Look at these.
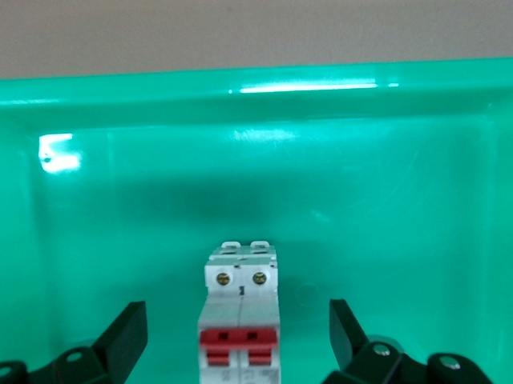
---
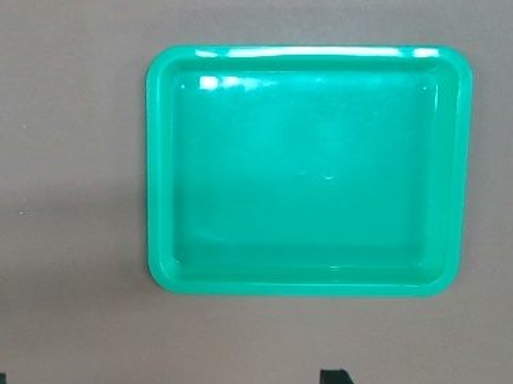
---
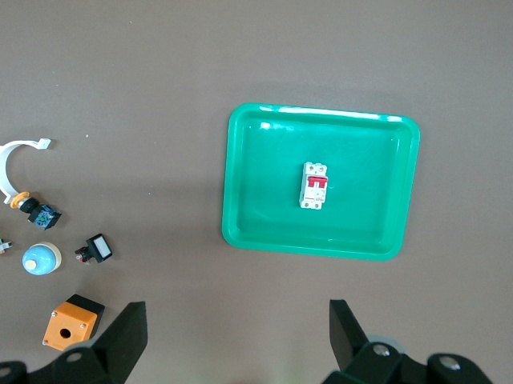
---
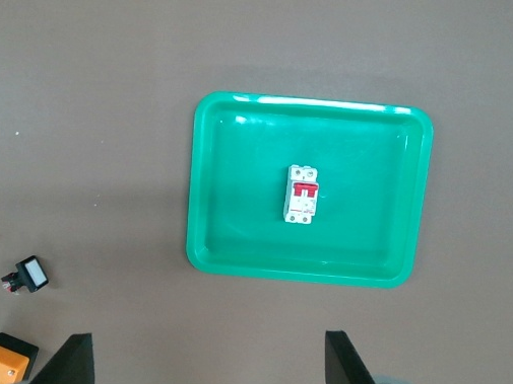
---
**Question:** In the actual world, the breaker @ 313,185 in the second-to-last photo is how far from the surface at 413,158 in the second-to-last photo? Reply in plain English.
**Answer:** The distance is about 188 mm.

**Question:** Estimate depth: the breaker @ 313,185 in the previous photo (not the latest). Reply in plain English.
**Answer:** Close to 513 mm.

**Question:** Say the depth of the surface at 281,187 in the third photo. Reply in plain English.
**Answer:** 581 mm, roughly.

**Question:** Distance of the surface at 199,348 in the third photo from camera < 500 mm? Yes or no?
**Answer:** no

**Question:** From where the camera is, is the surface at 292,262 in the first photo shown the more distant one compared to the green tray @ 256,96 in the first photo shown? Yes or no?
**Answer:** yes

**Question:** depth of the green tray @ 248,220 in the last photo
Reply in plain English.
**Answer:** 593 mm, roughly.

